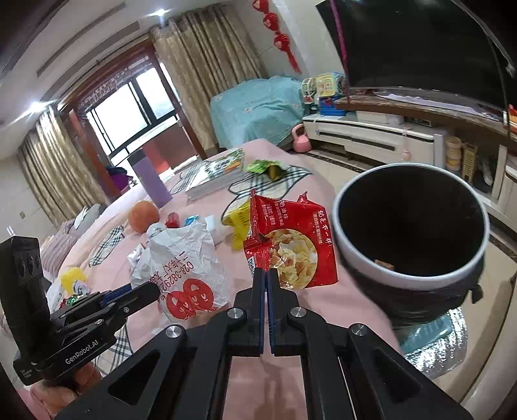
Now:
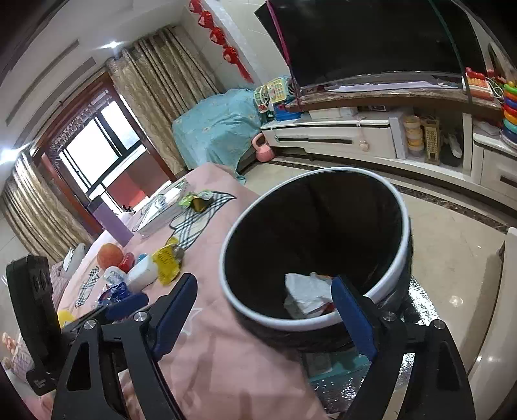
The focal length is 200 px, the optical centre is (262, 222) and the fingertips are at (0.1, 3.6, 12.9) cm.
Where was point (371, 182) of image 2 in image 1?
[453, 183]
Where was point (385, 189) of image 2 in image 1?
[466, 191]
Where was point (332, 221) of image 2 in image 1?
[407, 213]
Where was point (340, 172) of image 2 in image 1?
[426, 169]
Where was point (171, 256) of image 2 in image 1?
[250, 219]
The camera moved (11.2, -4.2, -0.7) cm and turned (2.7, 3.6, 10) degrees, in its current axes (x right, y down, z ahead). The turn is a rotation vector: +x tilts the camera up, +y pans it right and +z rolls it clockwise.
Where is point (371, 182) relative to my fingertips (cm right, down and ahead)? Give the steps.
In image 1: (453, 183)
Lens distortion: too large to triangulate
Depth ≈ 19.8 cm
Right of the camera ≈ 12.2 cm
Down from the camera ≈ -4.5 cm
Offset = (right, down, depth) - fingertips = (12.2, -4.5, 19.8) - (0.1, 3.6, 12.9) = (12.1, -8.1, 6.9) cm
Between the fingers? no
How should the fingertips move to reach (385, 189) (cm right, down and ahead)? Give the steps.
In image 1: (466, 191)
Lens distortion: too large to triangulate
Depth ≈ 17.4 cm
Right of the camera ≈ 12.6 cm
Down from the camera ≈ -3.3 cm
Offset = (right, down, depth) - fingertips = (12.6, -3.3, 17.4) - (0.1, 3.6, 12.9) = (12.5, -6.9, 4.5) cm
Between the fingers? no
